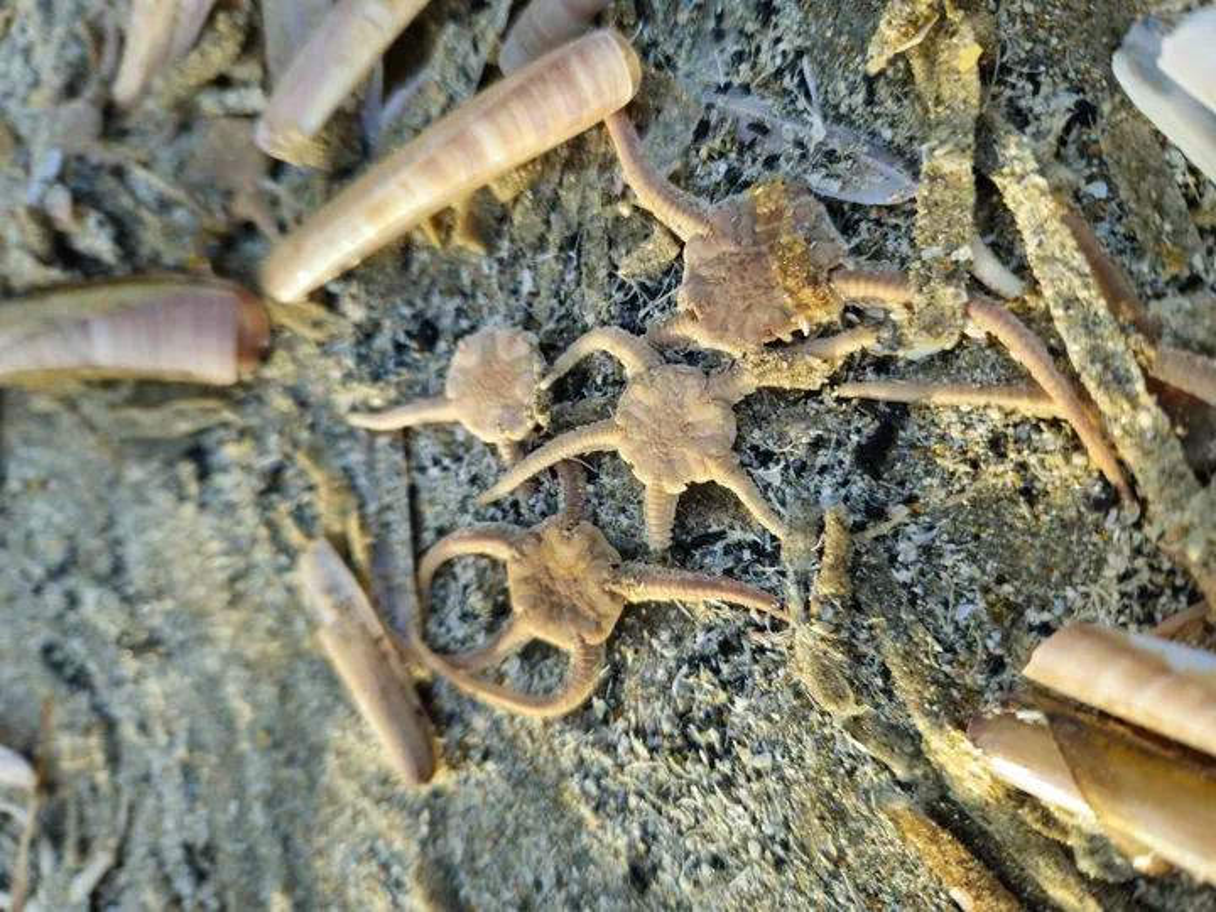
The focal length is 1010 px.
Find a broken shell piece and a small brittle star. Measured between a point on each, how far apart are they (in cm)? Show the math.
Broken shell piece: pixel (458, 157), depth ≈ 15.1 cm
Small brittle star: pixel (678, 423), depth ≈ 13.9 cm
Difference across the image ≈ 5.1 cm
Depth difference = 15.1 - 13.9 = 1.2 cm
Distance = √(difference across the image² + depth difference²) = √(5.1² + 1.2²) = 5.2 cm
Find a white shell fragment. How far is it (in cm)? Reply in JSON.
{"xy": [367, 662], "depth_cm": 16.5}
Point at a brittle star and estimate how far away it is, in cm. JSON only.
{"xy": [828, 284], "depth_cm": 13.2}
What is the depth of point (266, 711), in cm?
17.6
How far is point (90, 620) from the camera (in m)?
0.178
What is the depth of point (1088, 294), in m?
0.123
